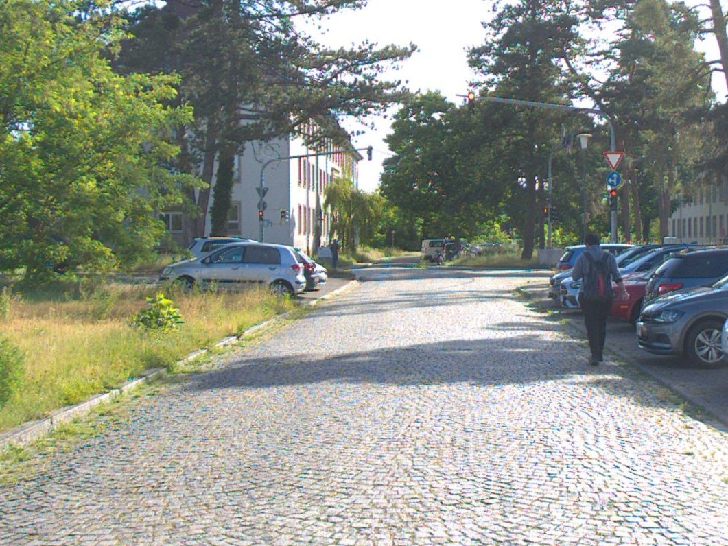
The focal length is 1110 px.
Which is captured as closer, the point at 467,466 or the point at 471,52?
the point at 467,466

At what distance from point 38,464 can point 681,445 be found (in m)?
4.96

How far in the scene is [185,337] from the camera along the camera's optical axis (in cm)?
1601

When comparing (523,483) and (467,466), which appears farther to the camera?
(467,466)

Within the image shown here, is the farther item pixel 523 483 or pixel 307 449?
pixel 307 449

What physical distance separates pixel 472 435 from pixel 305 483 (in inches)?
80.0

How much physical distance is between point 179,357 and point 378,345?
3.27 metres

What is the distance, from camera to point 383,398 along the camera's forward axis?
10901 mm

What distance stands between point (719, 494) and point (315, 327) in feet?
47.1

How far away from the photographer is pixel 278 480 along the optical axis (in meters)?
7.33

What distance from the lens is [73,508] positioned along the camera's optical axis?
695 cm

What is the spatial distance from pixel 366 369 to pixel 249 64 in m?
38.3

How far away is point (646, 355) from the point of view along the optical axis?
50.7 ft

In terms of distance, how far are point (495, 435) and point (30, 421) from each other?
3.99 m

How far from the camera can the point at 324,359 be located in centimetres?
1519

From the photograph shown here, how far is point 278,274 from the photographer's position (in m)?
29.1

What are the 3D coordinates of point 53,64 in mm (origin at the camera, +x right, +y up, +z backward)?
(-7756, 4983, -28493)

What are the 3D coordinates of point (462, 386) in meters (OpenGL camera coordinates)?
(1.04, -1.16, -11.78)

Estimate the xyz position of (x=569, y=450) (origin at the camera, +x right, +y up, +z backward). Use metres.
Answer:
(1.54, -1.27, -8.22)

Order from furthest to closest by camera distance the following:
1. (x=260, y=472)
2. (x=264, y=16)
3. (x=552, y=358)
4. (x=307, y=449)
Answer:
(x=264, y=16)
(x=552, y=358)
(x=307, y=449)
(x=260, y=472)

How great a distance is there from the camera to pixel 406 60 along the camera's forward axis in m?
50.7

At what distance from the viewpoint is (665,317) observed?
1432 centimetres

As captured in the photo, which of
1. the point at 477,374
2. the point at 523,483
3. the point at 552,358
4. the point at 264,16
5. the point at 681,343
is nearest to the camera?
the point at 523,483
